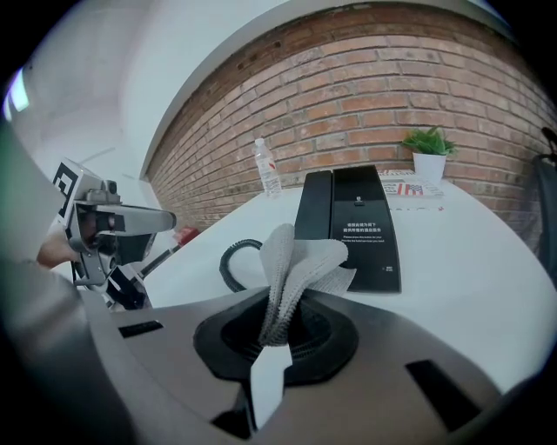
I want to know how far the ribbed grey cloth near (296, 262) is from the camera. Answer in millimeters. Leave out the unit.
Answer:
106
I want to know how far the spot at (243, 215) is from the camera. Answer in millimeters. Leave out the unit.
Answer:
437
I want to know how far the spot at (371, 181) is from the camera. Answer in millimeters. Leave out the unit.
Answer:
163
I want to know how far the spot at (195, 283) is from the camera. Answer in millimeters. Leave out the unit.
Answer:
198
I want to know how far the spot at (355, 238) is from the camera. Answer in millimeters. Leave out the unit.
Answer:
130
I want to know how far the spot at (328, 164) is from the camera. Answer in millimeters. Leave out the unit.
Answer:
471
